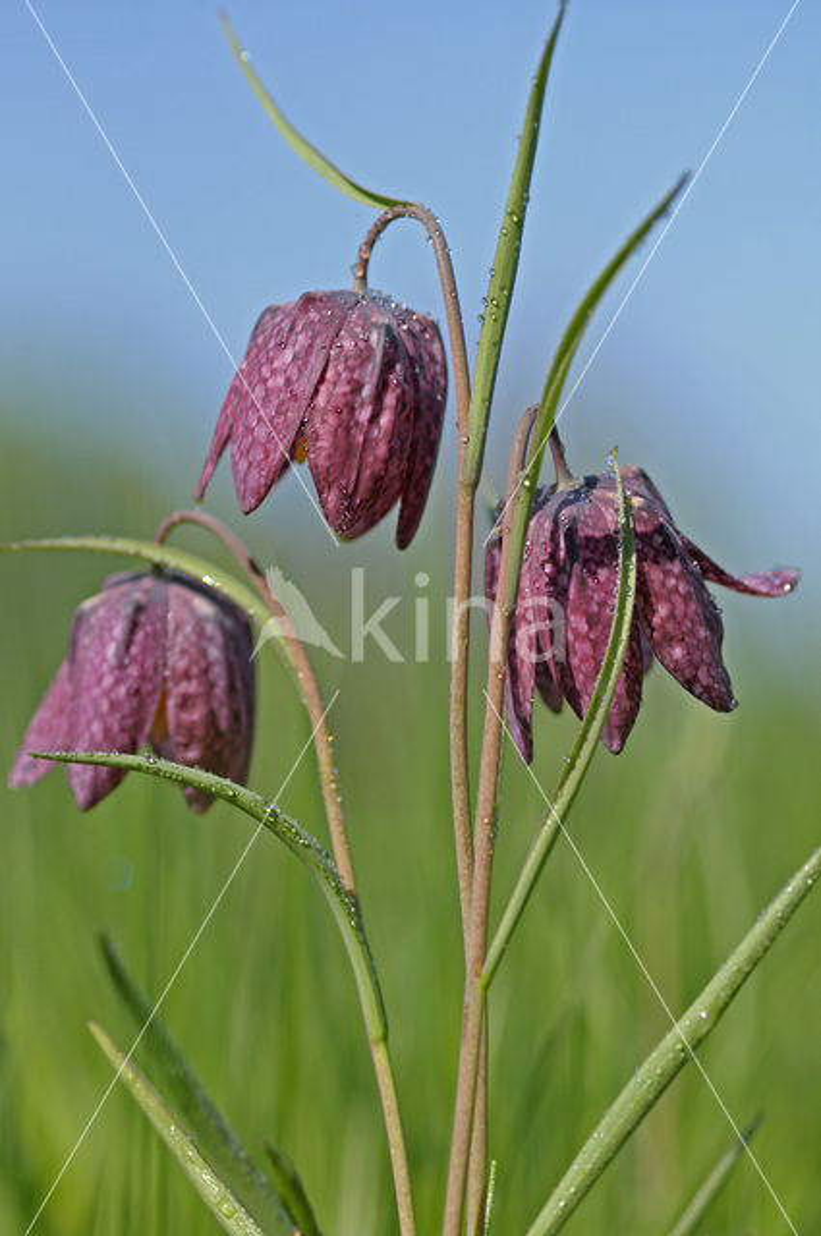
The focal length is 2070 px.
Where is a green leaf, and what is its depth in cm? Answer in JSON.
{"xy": [582, 740], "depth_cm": 26.5}
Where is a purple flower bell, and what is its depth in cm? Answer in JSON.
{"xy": [590, 605], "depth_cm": 27.9}
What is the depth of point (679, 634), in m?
0.279
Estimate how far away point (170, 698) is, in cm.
32.7
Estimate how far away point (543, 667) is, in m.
0.288
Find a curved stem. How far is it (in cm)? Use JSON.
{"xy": [464, 533], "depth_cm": 27.0}
